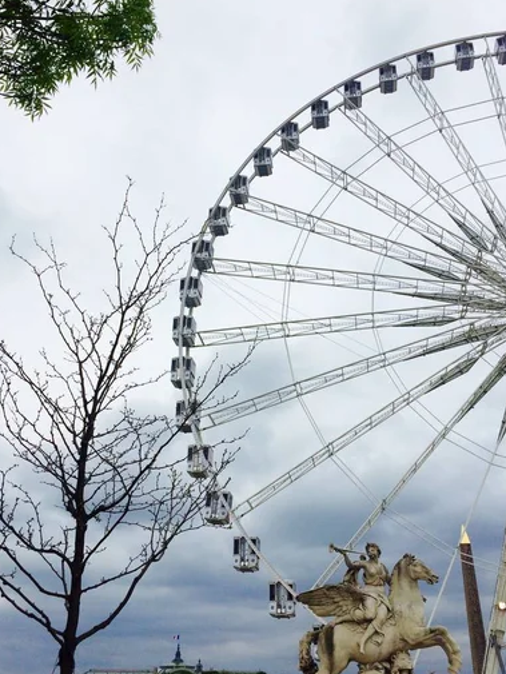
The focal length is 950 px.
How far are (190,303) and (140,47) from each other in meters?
20.0

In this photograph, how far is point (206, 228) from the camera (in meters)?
28.9

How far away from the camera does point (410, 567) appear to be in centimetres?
1988

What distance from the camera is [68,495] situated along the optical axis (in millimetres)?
8756

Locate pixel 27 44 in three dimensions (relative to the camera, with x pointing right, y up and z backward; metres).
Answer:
(-1.95, 2.53, -8.18)

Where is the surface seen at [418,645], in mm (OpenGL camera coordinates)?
(3377, -6289, -19357)

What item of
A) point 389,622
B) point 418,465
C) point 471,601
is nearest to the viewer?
point 389,622

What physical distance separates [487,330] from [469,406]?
2.07m

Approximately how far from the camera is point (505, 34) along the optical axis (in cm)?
2964

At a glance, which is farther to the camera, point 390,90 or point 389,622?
point 390,90

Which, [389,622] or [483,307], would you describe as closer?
[389,622]

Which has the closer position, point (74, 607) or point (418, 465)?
point (74, 607)

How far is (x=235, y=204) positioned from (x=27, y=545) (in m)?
21.2

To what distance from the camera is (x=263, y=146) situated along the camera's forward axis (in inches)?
1158

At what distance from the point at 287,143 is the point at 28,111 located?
21.4 meters

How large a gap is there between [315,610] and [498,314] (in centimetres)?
953

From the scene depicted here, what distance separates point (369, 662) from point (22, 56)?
14.9 meters

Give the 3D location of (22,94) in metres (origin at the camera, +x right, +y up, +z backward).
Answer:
(-2.01, 2.12, -8.27)

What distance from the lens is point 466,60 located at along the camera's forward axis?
29.5m

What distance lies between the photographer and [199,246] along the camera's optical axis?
28523 millimetres

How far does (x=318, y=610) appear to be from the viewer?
65.2 ft

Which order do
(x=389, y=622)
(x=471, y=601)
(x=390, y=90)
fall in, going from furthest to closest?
(x=471, y=601) > (x=390, y=90) > (x=389, y=622)

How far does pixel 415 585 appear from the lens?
65.2ft
